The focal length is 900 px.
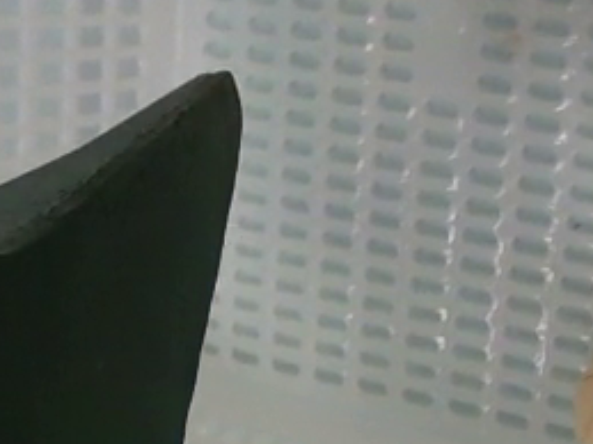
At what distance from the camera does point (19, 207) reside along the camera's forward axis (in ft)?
0.309

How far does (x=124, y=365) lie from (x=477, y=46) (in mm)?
197

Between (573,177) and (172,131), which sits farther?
(573,177)

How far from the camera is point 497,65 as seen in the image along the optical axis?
0.898ft

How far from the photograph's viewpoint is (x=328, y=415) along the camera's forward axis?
309mm

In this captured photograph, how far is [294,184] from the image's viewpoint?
12.34 inches

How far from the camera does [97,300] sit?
98mm

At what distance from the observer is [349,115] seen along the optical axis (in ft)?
0.988

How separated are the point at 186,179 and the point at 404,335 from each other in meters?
0.191

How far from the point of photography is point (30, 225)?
0.088 meters

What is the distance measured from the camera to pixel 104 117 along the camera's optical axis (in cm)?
30.9

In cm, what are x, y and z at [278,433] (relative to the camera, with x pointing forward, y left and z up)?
(31.0, 0.5, -6.7)

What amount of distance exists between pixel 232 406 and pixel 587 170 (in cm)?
14.4

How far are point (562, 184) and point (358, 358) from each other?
0.091 m

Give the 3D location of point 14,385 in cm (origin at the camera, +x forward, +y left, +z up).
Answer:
(8.5, 2.4, -1.3)

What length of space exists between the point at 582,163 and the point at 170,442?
0.181 meters

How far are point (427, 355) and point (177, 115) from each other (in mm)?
197

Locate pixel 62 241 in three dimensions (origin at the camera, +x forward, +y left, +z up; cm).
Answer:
(9.1, 2.2, -0.1)

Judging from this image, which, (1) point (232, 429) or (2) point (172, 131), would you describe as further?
(1) point (232, 429)

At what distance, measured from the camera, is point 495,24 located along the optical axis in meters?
0.270

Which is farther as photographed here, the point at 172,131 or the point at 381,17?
the point at 381,17
